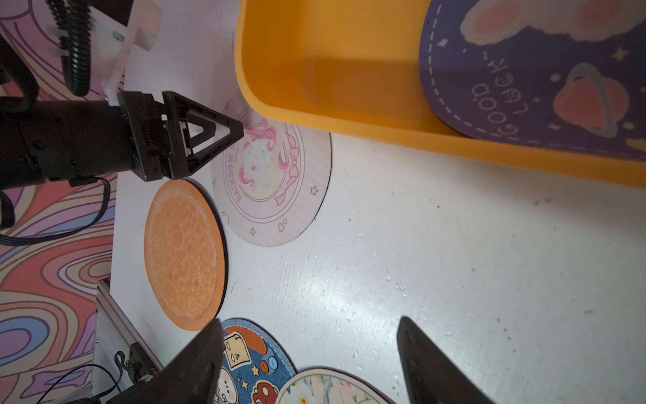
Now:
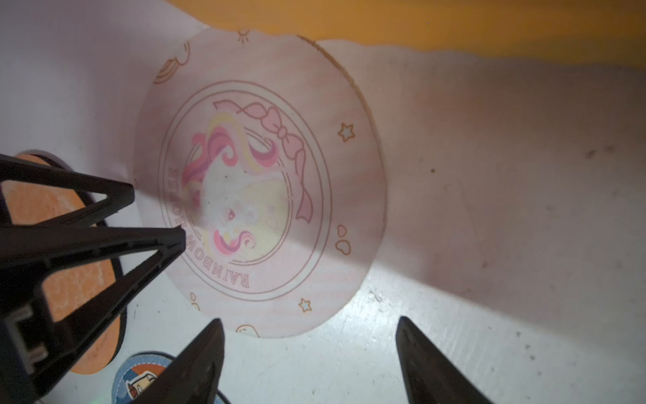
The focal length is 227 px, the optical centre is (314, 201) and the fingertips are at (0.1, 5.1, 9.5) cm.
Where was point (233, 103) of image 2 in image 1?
[286, 126]
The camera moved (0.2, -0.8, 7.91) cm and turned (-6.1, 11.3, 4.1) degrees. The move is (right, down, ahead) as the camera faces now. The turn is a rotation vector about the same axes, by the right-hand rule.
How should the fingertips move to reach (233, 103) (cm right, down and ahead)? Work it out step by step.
In image 1: (286, 126)
Lens distortion: small
Corrected for the turn = (286, 126) rotated by (6.1, -11.3, -4.1) degrees = (230, 98)
Disparity in y = 98 - 103 = -5 px, too small to triangulate
Depth ≈ 13.8 cm
Right of the camera ≈ -4.9 cm
Down from the camera ≈ -5.6 cm
Offset = (right, down, depth) - fingertips = (-4.9, -5.6, 13.8) - (0.1, 5.1, 9.5) = (-5.0, -10.7, 4.3) cm
Would the fingertips close on that exact spot? no
